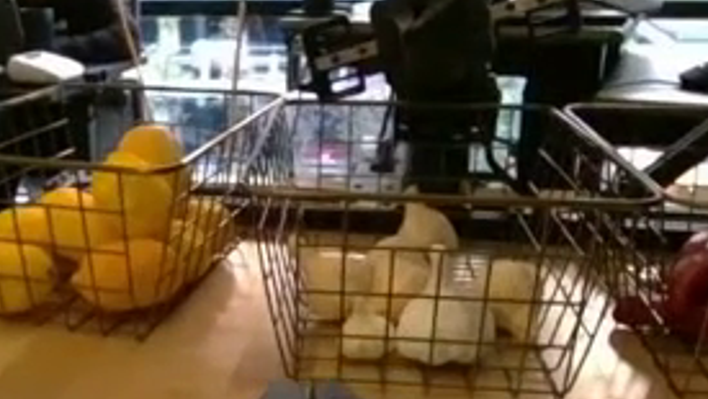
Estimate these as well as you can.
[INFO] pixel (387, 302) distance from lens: 20.6 in
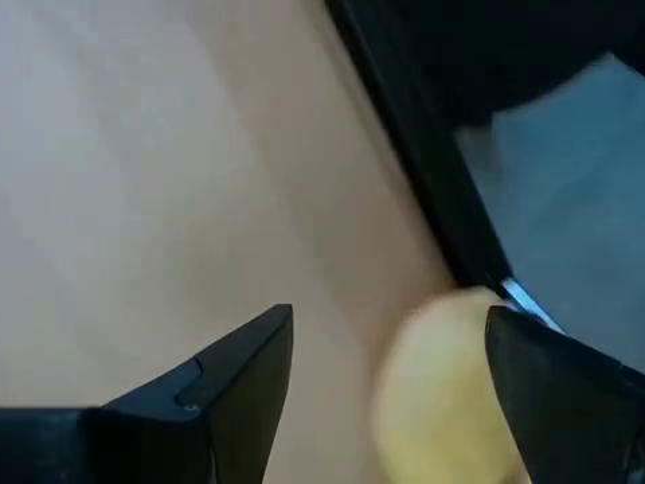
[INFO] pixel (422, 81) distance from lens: 7.0 in
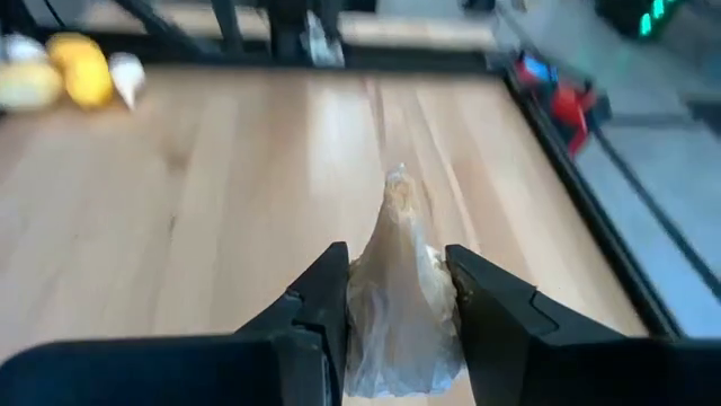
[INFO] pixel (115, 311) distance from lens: 12.8 in
